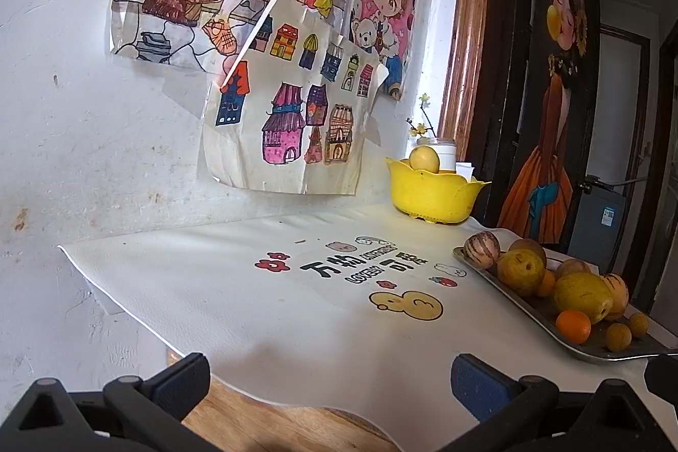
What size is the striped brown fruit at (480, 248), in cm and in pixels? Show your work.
Real span ≈ 4.5 cm
Edges: (474, 234), (490, 267)
Apparent span = √((490 - 474)² + (267 - 234)²) = 37 px
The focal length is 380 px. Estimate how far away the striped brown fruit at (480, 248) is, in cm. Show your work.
Distance = focal length · real span / apparent span = 380 · 4.5 / 37 = 46.2 cm
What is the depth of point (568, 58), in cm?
106.0
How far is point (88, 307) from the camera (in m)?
0.32
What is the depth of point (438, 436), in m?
0.16
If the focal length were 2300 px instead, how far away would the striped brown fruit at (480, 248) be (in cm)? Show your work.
Distance = focal length · real span / apparent span = 2300 · 4.5 / 37 = 279.7 cm
